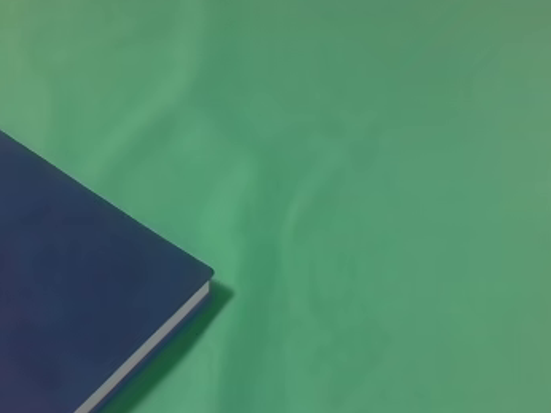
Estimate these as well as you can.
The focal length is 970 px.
Which has more distance from the camera: the point at (152, 326) or the point at (134, 173)?
a) the point at (134, 173)
b) the point at (152, 326)
=> a
How far from the camera would you say the point at (125, 176) is?
a) 487 millimetres
b) 788 millimetres
c) 301 millimetres
d) 186 millimetres
=> a
What's nearer the camera in this picture, the notebook at pixel (45, 265) or the point at (475, 8)?
a) the point at (475, 8)
b) the notebook at pixel (45, 265)
=> b
How far into the scene is the point at (113, 303), counting from the camera?
a) 417 millimetres
b) 242 millimetres
=> a
If I'm looking through this camera, how far away is the point at (62, 153)?
a) 1082 millimetres
b) 495 millimetres
=> b
What's the depth to the point at (215, 171)?
a) 1556 millimetres
b) 874 millimetres
c) 492 millimetres
=> c
